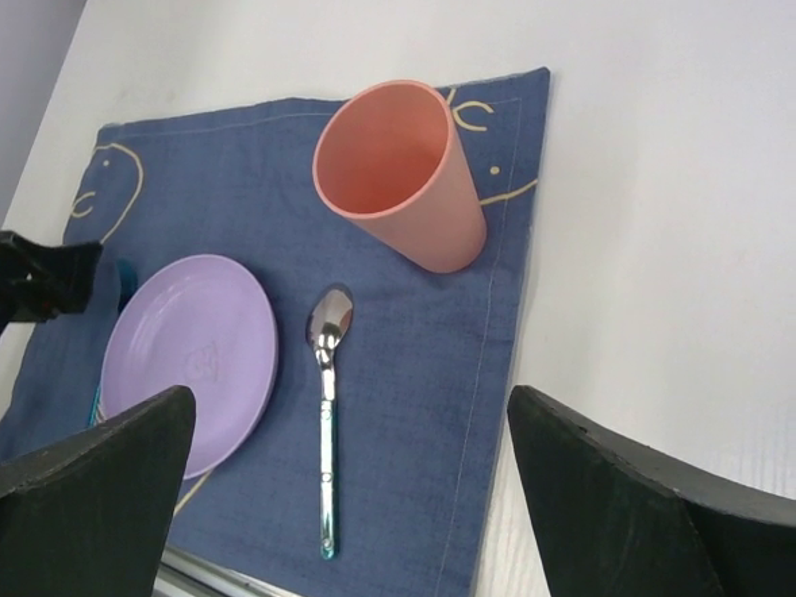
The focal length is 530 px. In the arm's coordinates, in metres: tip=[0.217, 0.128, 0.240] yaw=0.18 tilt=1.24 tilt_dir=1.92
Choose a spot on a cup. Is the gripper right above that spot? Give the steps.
Cup: pixel (392, 172)
Going straight down, the gripper lands at: (508, 458)
Error right in the image ≈ -0.050 m
Error up in the image ≈ 0.191 m
Image right, in the arm's axes = (cos(yaw), sin(yaw)) = (cos(0.18), sin(0.18)) = (0.984, 0.179)
Image up, in the arm's axes = (-sin(yaw), cos(yaw)) = (-0.179, 0.984)
Move = error right × image right + error up × image up = -0.050 × (0.984, 0.179) + 0.191 × (-0.179, 0.984) = (-0.083, 0.179) m
New position = tip + move = (0.217, 0.128) + (-0.083, 0.179) = (0.134, 0.307) m
Length of the move = √((-0.083)² + 0.179²) = 0.197 m
Lined up (within 0.02 m)? 0.197 ≥ 0.02, so no
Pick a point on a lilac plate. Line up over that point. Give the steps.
Lilac plate: pixel (196, 327)
Going straight down, the gripper lands at: (508, 458)
Error right in the image ≈ -0.274 m
Error up in the image ≈ 0.129 m
Image right, in the arm's axes = (cos(yaw), sin(yaw)) = (cos(0.18), sin(0.18)) = (0.984, 0.179)
Image up, in the arm's axes = (-sin(yaw), cos(yaw)) = (-0.179, 0.984)
Move = error right × image right + error up × image up = -0.274 × (0.984, 0.179) + 0.129 × (-0.179, 0.984) = (-0.293, 0.078) m
New position = tip + move = (0.217, 0.128) + (-0.293, 0.078) = (-0.076, 0.206) m
Length of the move = √((-0.293)² + 0.078²) = 0.303 m
Already lined up (within 0.02 m)? 0.303 ≥ 0.02, so no
